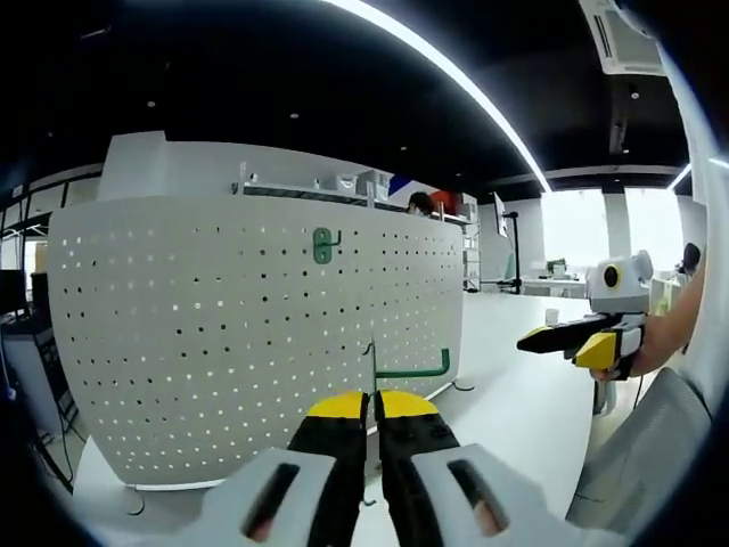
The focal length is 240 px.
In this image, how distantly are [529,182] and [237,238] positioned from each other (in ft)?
19.07

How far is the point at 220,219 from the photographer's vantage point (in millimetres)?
215

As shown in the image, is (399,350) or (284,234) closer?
(284,234)

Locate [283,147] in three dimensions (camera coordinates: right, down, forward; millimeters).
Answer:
(-1067, -1656, 2596)

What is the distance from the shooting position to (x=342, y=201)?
2751 mm

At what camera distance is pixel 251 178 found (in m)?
1.97

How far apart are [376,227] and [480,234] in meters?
5.43

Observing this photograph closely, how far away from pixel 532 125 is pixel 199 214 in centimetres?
388.4

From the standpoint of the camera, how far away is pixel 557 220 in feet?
13.31

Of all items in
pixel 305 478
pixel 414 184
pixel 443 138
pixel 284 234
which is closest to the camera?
pixel 305 478

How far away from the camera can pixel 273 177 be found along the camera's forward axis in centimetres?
255.3

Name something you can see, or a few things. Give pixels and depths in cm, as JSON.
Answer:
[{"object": "pegboard", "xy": [228, 342], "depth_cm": 22.5}]

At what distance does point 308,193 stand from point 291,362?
2415mm

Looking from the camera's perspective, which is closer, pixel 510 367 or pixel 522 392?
pixel 522 392

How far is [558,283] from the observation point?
256.8 centimetres

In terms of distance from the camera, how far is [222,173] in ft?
7.08

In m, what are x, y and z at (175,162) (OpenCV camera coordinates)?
(-2.095, -1.270, 1.777)

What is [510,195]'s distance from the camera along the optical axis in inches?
184.32
